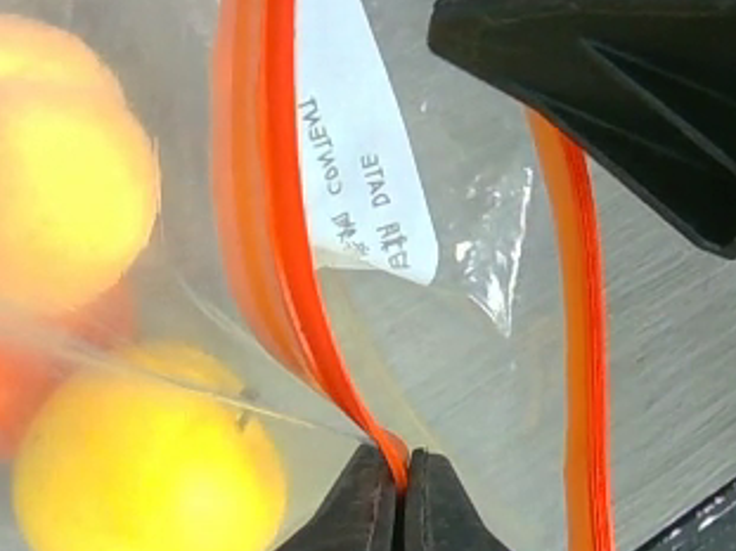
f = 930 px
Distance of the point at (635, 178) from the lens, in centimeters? 20 cm
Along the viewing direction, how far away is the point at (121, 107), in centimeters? 36 cm
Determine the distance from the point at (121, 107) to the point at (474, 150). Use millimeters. 150 mm
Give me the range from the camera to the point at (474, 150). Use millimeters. 414 mm
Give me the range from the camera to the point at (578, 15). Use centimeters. 17 cm
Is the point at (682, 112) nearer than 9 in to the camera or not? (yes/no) yes
